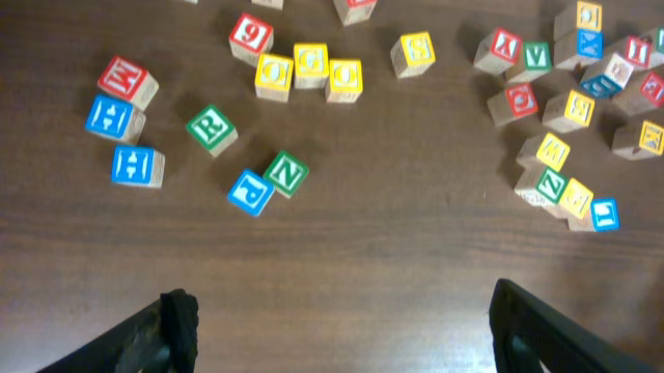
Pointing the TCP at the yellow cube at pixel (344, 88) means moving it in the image up.
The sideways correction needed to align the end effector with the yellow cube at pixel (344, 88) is 1.2cm right.
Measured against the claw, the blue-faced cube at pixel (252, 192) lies left.
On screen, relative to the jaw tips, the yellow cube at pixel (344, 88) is higher.
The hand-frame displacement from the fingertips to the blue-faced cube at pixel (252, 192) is 6.7cm left, 5.8cm down and 18.5cm forward.
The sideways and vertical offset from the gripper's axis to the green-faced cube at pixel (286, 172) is 3.9cm left and 4.6cm down.
